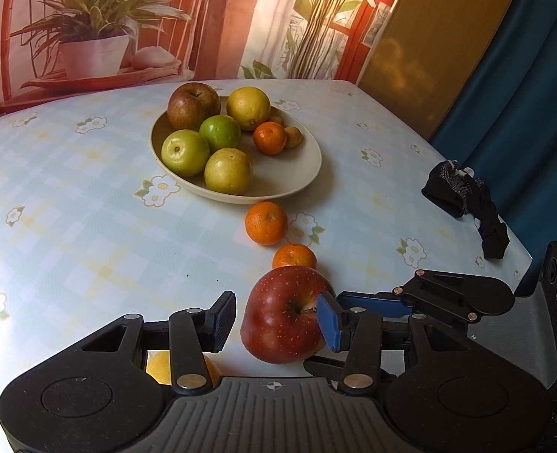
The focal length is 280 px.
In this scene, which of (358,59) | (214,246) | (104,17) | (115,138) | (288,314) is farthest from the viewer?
(358,59)

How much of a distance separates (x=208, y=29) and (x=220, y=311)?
56.3cm

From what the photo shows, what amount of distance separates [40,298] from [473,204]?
0.57 meters

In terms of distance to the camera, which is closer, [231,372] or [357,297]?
[231,372]

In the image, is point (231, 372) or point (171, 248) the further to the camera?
point (171, 248)

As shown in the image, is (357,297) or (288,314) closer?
(288,314)

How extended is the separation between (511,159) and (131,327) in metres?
0.85

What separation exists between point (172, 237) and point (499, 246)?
41.8 cm

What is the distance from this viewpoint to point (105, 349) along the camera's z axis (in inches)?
2.87

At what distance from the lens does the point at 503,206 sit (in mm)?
567

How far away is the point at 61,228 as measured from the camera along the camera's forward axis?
0.20 m

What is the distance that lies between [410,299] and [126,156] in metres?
0.31

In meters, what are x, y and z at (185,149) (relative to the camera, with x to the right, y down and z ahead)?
(-0.085, -0.071, 0.246)

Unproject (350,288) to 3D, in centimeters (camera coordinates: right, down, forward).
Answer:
(6.5, 5.6, 25.0)

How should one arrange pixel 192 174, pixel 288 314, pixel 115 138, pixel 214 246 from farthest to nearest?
1. pixel 115 138
2. pixel 192 174
3. pixel 214 246
4. pixel 288 314

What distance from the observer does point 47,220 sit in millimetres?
199

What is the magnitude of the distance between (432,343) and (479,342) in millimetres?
102

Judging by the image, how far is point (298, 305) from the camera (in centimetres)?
15.3

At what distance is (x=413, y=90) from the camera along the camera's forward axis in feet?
2.41

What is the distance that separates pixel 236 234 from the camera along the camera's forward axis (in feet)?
0.83

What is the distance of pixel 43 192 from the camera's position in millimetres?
214

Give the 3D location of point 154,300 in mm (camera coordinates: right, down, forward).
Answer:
(-93, 55, 193)

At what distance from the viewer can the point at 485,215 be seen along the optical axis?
36.7cm
